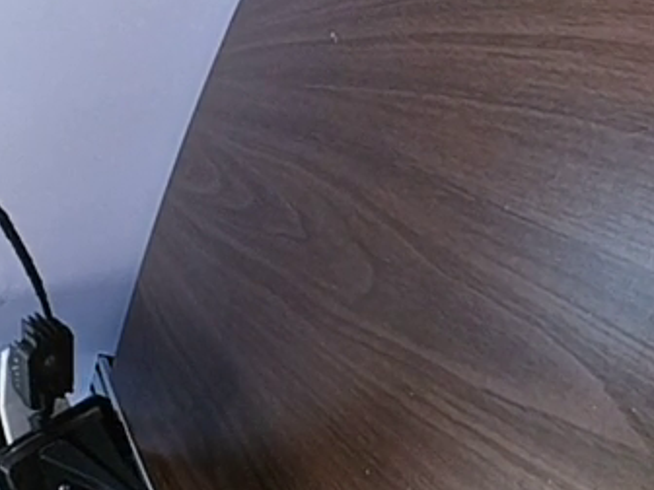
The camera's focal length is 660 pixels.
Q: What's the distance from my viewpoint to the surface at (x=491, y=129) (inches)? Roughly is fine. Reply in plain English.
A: 12 inches, roughly.
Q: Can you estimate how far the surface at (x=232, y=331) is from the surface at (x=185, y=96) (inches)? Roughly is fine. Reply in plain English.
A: Roughly 15 inches in a straight line.
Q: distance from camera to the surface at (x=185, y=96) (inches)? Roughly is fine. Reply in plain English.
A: 30 inches, roughly.
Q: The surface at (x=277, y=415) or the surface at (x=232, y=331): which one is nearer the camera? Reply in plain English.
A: The surface at (x=277, y=415) is closer.
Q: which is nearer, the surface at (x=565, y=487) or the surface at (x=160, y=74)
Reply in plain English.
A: That would be the surface at (x=565, y=487).
